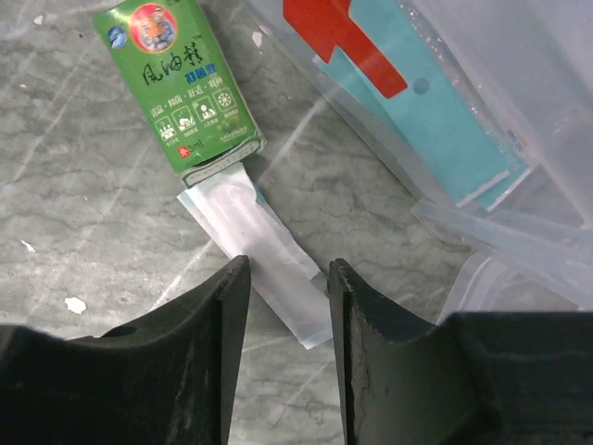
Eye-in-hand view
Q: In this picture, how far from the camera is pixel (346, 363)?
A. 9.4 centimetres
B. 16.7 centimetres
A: A
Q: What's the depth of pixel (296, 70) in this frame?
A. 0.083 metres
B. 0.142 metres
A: B
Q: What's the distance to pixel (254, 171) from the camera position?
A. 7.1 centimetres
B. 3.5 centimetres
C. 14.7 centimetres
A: C
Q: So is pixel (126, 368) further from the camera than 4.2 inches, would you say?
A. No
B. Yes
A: A
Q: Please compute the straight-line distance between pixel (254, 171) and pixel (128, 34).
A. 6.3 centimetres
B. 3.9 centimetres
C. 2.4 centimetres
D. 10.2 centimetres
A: A
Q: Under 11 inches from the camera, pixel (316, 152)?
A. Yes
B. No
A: A
